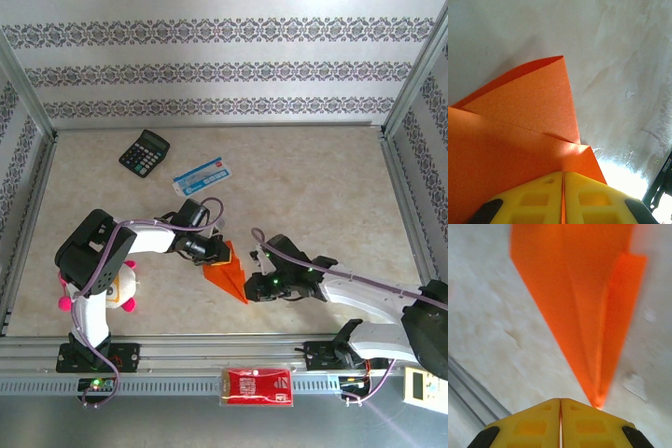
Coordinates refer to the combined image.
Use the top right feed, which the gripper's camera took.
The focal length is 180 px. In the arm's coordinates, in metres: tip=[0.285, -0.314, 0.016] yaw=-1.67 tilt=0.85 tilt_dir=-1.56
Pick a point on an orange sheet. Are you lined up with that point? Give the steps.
Orange sheet: at (508, 140)
Going straight down, the gripper lands at: (558, 177)
Offset right in the image: about -0.027 m
Offset up in the image: about 0.035 m
Image right, in the arm's axes = (cos(yaw), sin(yaw)) = (cos(-1.67), sin(-1.67)) = (-0.099, -0.995)
Image up, in the arm's axes = (-sin(yaw), cos(yaw)) = (0.995, -0.099)
Move = offset right * image right + offset up * image up = -0.027 * (-0.099, -0.995) + 0.035 * (0.995, -0.099) = (0.037, 0.023) m
New position = tip + move = (0.285, -0.314) + (0.037, 0.023) = (0.322, -0.291) m
Length of the move = sqrt(0.037^2 + 0.023^2) = 0.044 m
Lined up (within 0.02 m)? 0.044 >= 0.02, so no
